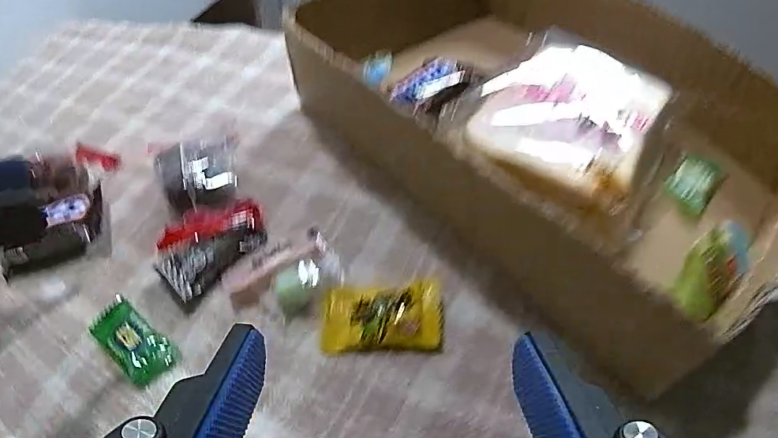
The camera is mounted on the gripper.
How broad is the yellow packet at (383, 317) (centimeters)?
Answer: 2.5 cm wide.
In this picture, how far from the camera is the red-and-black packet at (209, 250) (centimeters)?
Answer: That's 21.1 cm.
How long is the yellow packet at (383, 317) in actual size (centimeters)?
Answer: Around 4.9 cm long.
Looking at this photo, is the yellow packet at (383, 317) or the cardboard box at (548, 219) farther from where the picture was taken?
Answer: The yellow packet lies farther out.
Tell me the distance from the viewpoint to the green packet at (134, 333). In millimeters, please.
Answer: 190 mm from the camera.
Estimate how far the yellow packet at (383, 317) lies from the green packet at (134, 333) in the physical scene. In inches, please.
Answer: Close to 4.3 in.
